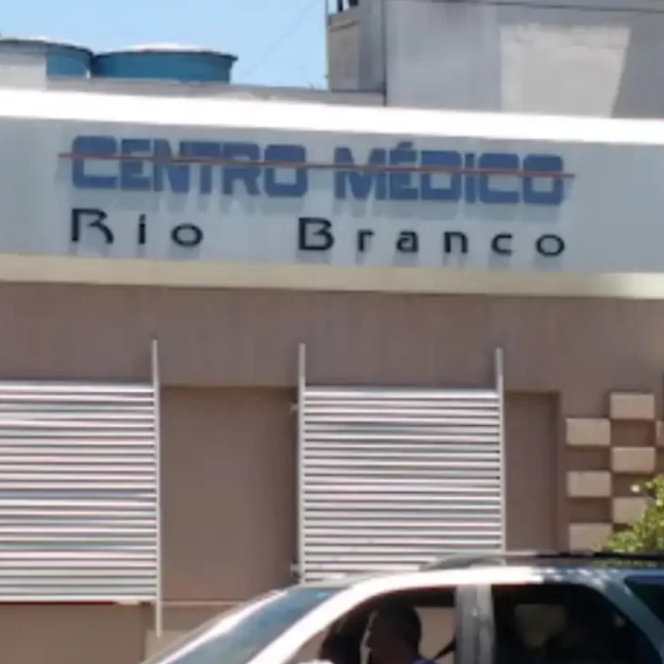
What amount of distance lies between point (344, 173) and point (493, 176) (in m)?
1.19

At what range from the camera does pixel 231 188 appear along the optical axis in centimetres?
1852

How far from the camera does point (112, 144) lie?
18.2 meters

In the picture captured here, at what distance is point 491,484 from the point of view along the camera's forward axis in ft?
62.7

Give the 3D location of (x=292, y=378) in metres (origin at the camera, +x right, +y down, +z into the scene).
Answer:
(-0.30, 0.35, 18.86)

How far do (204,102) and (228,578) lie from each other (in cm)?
364

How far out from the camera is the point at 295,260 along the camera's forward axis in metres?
18.6

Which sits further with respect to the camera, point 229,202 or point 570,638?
point 229,202

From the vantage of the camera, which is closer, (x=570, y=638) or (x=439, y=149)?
(x=570, y=638)

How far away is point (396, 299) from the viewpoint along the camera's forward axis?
1926 centimetres

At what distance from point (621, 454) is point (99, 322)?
4258 millimetres

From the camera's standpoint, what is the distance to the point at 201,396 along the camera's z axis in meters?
18.8

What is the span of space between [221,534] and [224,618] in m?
7.09

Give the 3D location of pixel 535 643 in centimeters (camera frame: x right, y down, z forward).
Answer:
(89, 137, 1086)

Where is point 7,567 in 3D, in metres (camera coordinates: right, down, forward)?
(-2.37, 1.71, 18.01)

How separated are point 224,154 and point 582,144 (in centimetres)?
287

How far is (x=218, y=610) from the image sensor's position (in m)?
18.6

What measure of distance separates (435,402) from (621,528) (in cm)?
176

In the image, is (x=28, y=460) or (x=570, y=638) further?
(x=28, y=460)

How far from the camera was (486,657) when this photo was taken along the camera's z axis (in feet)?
35.0

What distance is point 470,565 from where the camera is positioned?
36.6ft
